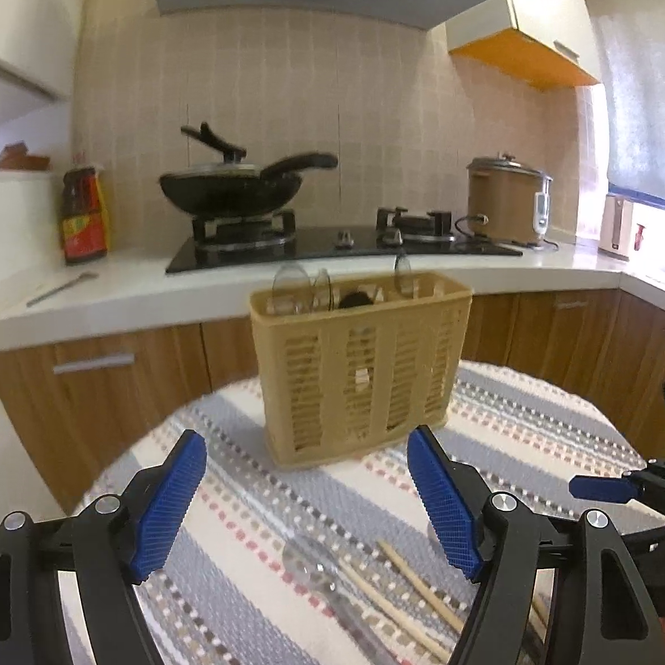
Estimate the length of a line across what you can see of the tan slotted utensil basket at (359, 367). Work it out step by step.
True span ≈ 16.2 cm
Edges: (356, 272), (381, 447)
Span in pixels = √((381 − 356)² + (447 − 272)²) = 177 px
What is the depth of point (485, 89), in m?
0.916
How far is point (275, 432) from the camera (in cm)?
28.2
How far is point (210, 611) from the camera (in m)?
0.173
